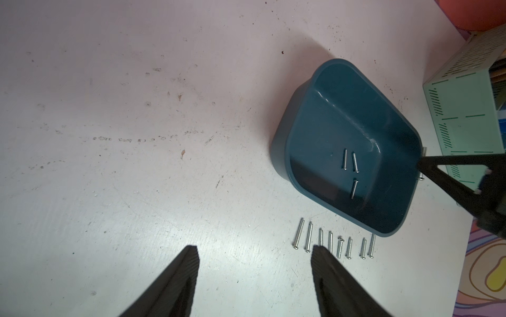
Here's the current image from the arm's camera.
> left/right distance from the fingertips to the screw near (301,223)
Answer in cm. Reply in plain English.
To line the gripper up with the screw near (301,223), it needs to move 7.7 centimeters to the right.
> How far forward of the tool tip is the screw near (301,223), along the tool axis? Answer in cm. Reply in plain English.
Ignoring sideways offset, the screw near (301,223) is ahead of the fingertips along the approach axis by 14.4 centimeters.
